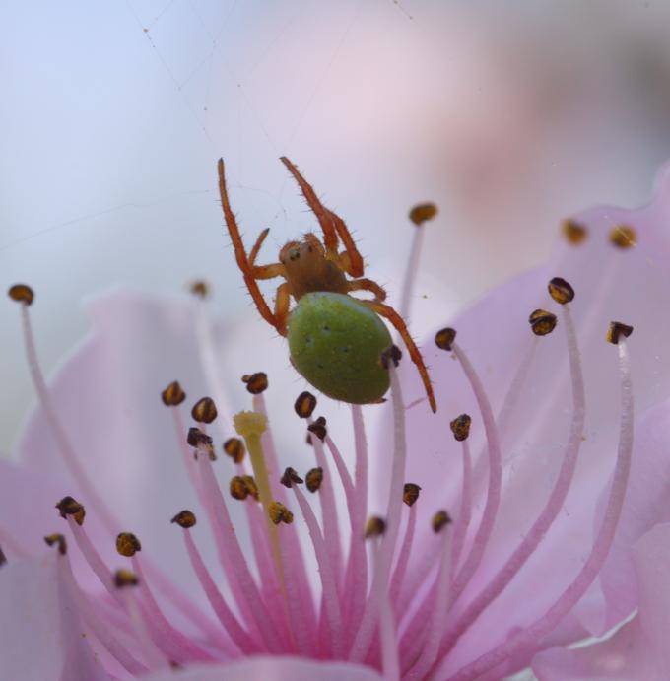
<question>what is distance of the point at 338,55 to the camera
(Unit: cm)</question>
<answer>7.5</answer>
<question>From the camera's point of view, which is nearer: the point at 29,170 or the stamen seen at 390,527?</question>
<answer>stamen seen at 390,527</answer>
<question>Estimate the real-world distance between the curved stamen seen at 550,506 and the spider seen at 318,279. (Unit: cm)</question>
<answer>1.0</answer>
